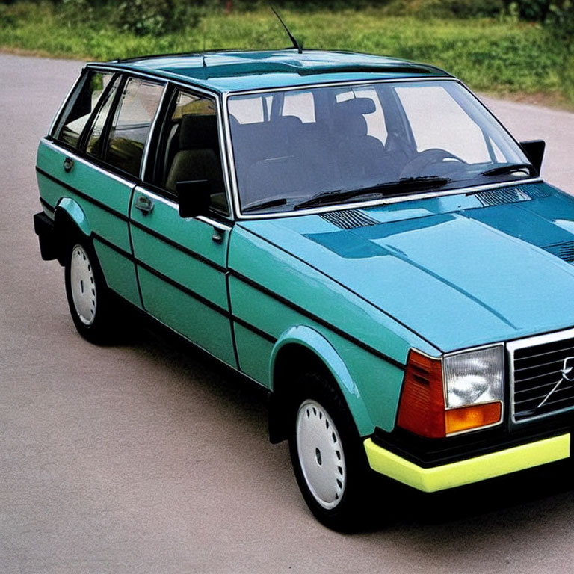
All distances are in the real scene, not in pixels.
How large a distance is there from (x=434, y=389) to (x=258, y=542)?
1.10 metres

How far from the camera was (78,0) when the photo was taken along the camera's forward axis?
116ft

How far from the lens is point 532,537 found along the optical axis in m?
4.37

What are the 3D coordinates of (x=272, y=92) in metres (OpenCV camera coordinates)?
(-0.07, -0.93, 5.33)

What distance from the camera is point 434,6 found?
40.7 meters

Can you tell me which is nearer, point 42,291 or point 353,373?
point 353,373

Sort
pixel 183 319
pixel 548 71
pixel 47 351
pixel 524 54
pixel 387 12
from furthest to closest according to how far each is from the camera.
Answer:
1. pixel 387 12
2. pixel 524 54
3. pixel 548 71
4. pixel 47 351
5. pixel 183 319

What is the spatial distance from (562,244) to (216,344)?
1.68 metres

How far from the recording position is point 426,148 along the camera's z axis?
18.2ft

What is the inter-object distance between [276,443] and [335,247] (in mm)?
1160

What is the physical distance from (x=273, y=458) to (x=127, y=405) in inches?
42.5

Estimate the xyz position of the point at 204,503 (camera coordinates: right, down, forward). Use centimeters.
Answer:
(-35, 93, 480)

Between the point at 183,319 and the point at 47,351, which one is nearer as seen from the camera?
the point at 183,319

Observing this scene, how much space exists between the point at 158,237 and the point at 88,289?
137 centimetres

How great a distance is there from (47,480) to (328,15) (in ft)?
123

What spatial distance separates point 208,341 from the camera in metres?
5.35

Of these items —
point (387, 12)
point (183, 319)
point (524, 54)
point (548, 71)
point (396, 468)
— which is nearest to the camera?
point (396, 468)

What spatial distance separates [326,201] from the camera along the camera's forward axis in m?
5.04

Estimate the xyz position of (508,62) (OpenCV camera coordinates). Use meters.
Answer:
(4.16, -4.21, 20.97)

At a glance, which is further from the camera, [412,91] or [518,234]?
[412,91]

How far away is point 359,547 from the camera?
435 cm

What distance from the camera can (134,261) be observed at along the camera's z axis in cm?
600

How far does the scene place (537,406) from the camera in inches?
157
